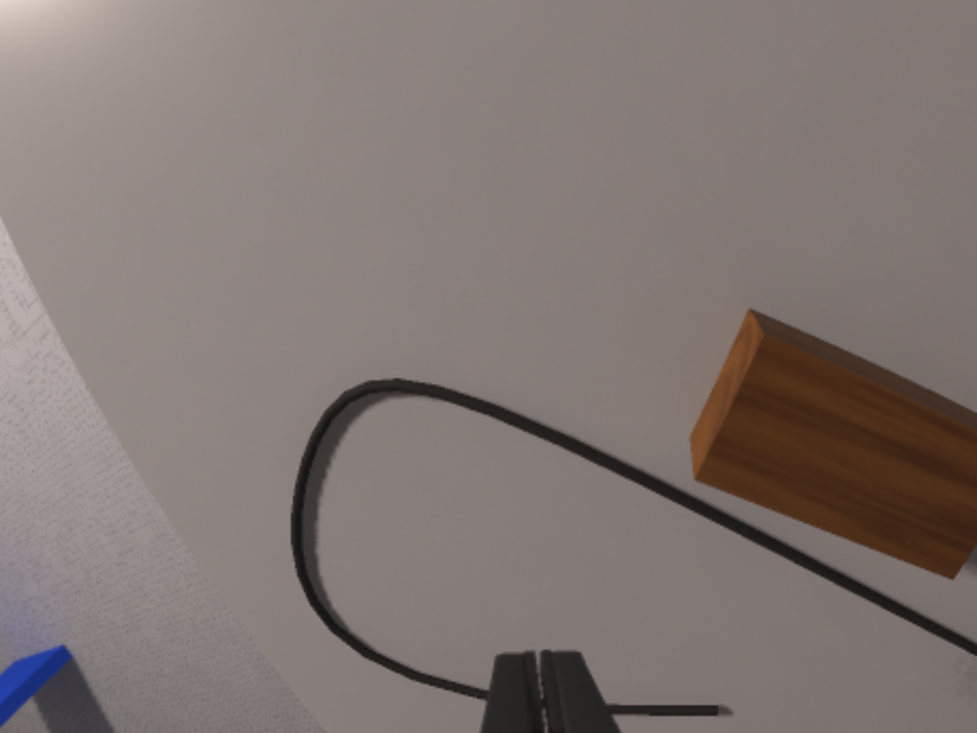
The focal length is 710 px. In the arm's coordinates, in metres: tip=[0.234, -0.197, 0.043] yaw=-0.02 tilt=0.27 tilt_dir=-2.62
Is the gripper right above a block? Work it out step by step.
Block: pixel (851, 447)
Going straight down, the gripper lands at: (585, 462)
Error right in the picture ≈ 0.079 m
Error up in the picture ≈ 0.024 m
Picture right, in the arm's axes = (cos(yaw), sin(yaw)) = (cos(-0.02), sin(-0.02)) = (1.000, -0.020)
Picture up, in the arm's axes = (-sin(yaw), cos(yaw)) = (0.020, 1.000)
Move = error right · picture right + error up · picture up = 0.079 · (1.000, -0.020) + 0.024 · (0.020, 1.000) = (0.079, 0.022) m
Goal = tip + move = (0.234, -0.197) + (0.079, 0.022) = (0.313, -0.175) m
Distance to move = √(0.079² + 0.022²) = 0.082 m
Lined up (within 0.02 m)? 0.082 ≥ 0.02, so no
